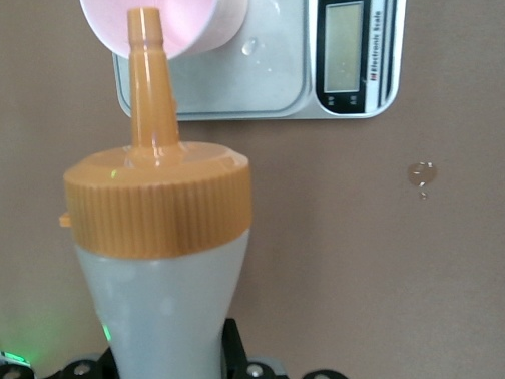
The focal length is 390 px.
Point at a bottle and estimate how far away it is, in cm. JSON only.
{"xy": [160, 211], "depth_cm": 9.2}
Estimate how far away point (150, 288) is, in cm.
9.9
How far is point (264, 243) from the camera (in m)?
0.34
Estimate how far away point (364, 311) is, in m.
0.32
